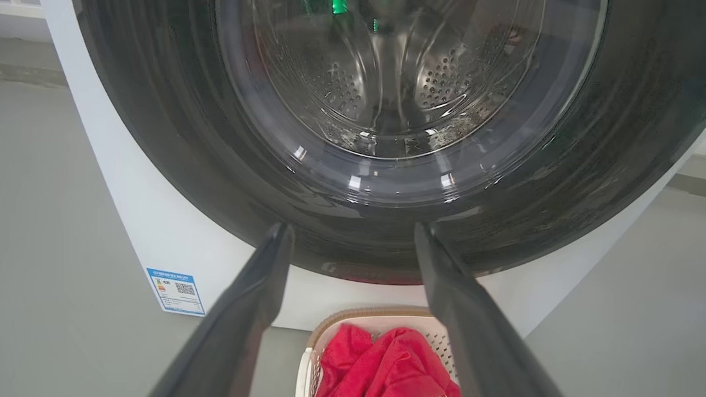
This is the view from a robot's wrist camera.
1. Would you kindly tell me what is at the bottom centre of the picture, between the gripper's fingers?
It is a light-coloured basket with red fabric in it.
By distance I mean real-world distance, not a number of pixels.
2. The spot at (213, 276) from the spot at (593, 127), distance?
48.0 centimetres
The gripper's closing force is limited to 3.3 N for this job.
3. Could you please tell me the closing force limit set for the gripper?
The gripper's closing force is limited to 3.3 N.
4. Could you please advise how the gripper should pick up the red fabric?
Pinch a raised fold gently.
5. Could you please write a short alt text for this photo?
A gripper's view of the front of a white washing machine with a round dark door.
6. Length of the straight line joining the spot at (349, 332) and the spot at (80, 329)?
45.0 centimetres
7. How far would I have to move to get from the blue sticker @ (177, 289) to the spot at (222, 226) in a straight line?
23.6 centimetres
